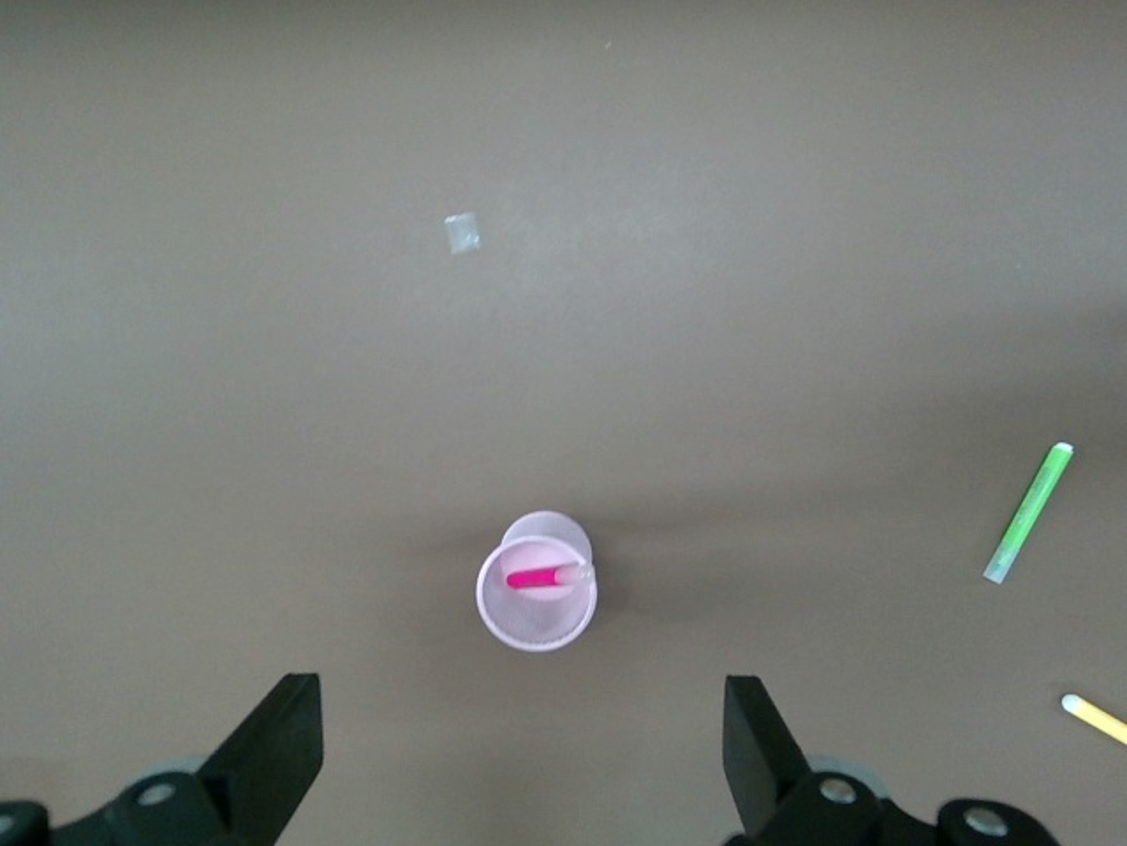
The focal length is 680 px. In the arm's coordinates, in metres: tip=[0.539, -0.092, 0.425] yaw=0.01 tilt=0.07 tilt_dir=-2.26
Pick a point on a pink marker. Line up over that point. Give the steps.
Pink marker: pixel (566, 573)
Where the gripper would land: (579, 432)
Error right in the image ≈ -0.009 m
Error up in the image ≈ -0.094 m
Image right, in the arm's axes = (cos(yaw), sin(yaw)) = (cos(0.01), sin(0.01)) = (1.000, 0.010)
Image up, in the arm's axes = (-sin(yaw), cos(yaw)) = (-0.010, 1.000)
Move = error right × image right + error up × image up = -0.009 × (1.000, 0.010) + (-0.094) × (-0.010, 1.000) = (-0.008, -0.094) m
New position = tip + move = (0.539, -0.092) + (-0.008, -0.094) = (0.531, -0.186) m
Length of the move = √((-0.008)² + (-0.094)²) = 0.094 m
Lined up before the move (within 0.02 m)? 0.094 ≥ 0.02, so no
